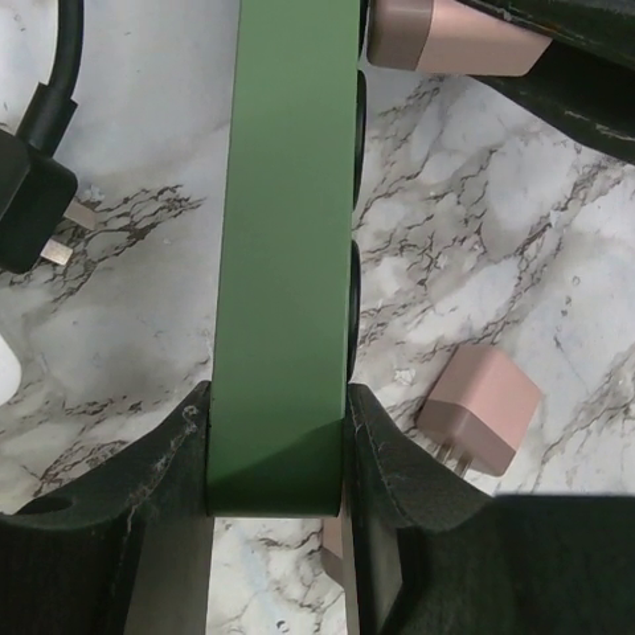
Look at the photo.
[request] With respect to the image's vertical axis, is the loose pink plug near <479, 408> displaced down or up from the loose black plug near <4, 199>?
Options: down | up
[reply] down
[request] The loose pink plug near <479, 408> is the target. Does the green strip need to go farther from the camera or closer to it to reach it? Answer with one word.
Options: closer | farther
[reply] farther
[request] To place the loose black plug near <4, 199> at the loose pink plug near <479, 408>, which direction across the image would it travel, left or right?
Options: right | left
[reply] right
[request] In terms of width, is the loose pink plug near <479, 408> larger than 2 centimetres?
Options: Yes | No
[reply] Yes
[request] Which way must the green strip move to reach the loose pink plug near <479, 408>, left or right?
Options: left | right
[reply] right
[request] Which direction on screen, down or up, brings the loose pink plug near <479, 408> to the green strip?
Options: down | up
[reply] up
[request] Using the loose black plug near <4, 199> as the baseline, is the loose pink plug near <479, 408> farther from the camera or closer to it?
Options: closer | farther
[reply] farther
